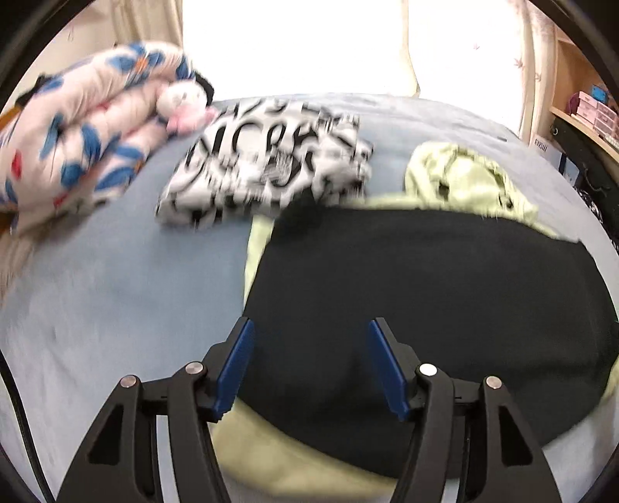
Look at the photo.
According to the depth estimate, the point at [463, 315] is 16.7cm from the camera.
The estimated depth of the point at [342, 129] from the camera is 34.1cm.
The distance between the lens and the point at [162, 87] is 47.8cm.
